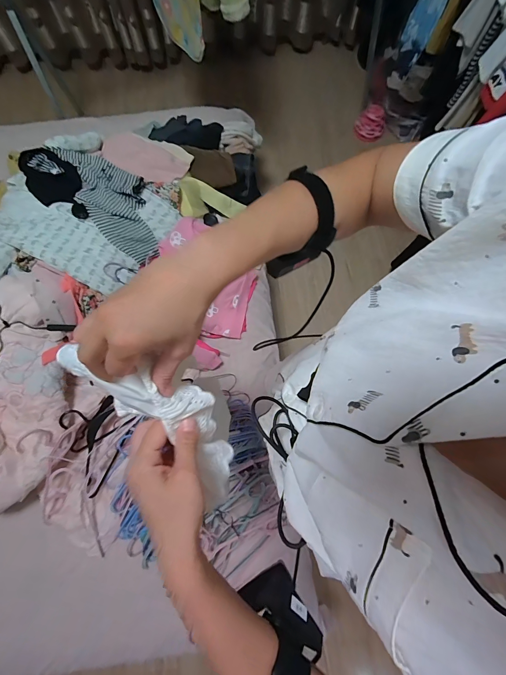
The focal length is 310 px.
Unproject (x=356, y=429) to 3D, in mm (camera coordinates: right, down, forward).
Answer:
(76, 68, 227)

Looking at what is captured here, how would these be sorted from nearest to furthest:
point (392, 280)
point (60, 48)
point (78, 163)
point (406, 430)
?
point (406, 430)
point (392, 280)
point (78, 163)
point (60, 48)

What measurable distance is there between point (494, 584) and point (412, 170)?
278 millimetres

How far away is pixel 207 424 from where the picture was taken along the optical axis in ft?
1.122

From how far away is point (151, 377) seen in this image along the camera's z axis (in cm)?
29.5

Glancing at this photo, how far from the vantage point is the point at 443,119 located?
116.0cm

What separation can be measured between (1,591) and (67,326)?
0.754 meters

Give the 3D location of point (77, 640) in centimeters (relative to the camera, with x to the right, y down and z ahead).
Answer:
(-44.8, 77.2, 78.3)

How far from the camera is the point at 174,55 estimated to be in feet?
5.769

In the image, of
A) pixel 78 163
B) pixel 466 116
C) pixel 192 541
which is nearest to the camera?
pixel 192 541

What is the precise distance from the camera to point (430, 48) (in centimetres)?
119.5

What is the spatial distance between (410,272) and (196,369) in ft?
2.431

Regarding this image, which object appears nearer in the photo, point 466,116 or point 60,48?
point 466,116

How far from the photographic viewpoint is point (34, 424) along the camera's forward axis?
75.2cm

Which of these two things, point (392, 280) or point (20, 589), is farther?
point (20, 589)

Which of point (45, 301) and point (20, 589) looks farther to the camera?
point (20, 589)

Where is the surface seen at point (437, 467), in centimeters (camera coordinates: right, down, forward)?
(10.3, 7.2, 17.1)

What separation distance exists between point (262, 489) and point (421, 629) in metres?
0.700

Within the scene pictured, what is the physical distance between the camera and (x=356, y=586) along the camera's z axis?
0.239 metres

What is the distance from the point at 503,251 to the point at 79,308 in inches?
34.00

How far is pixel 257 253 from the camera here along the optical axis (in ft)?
0.867

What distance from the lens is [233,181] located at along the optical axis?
3.438 feet

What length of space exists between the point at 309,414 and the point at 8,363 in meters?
0.780
